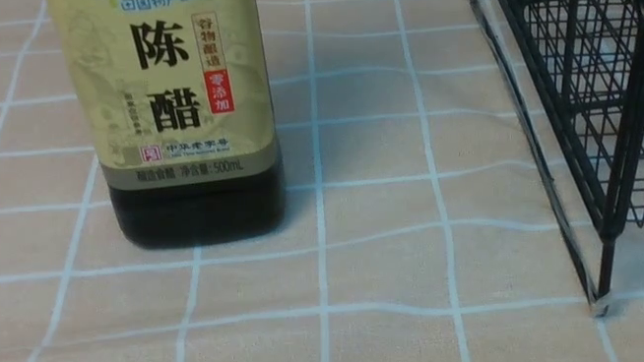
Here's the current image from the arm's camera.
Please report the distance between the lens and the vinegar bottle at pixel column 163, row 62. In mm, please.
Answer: 281 millimetres.
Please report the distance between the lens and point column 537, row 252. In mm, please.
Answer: 321 millimetres.
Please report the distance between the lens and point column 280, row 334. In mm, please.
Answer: 298 millimetres.
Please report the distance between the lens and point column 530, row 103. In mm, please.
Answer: 392 millimetres.
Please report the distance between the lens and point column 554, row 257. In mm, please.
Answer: 318 millimetres.
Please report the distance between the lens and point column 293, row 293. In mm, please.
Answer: 313 millimetres.
